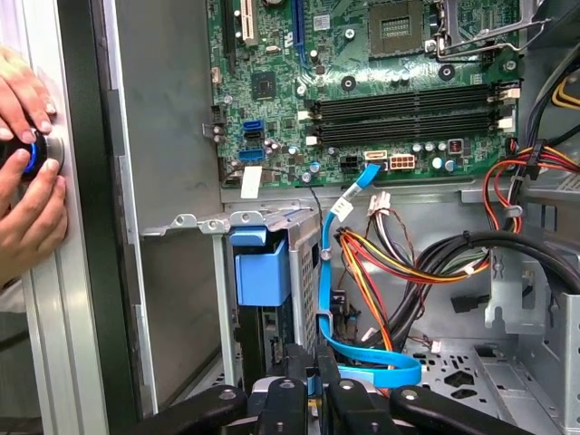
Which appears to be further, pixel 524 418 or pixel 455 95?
pixel 455 95

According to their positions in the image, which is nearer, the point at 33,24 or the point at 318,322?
the point at 318,322

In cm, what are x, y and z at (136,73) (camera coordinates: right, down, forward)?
(-9.8, -9.4, 22.6)

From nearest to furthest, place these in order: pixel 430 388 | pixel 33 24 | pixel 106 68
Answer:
pixel 106 68 < pixel 430 388 < pixel 33 24

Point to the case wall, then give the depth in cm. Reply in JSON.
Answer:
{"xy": [168, 118], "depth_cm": 25.7}

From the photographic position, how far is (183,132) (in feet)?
0.91

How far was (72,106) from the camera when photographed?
0.566 feet

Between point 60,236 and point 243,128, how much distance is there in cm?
24.8

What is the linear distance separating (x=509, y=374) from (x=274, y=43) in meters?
0.32

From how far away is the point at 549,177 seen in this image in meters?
0.24

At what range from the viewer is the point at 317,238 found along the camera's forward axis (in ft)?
0.83

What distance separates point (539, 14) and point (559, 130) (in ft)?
0.28

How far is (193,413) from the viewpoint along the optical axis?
95mm

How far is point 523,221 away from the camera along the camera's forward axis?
0.25 m

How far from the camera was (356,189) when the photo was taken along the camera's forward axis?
0.821ft

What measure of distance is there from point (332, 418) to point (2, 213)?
0.39 meters

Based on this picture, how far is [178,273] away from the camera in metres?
0.26

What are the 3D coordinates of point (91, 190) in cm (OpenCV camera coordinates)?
(-9.8, -1.6, 17.6)
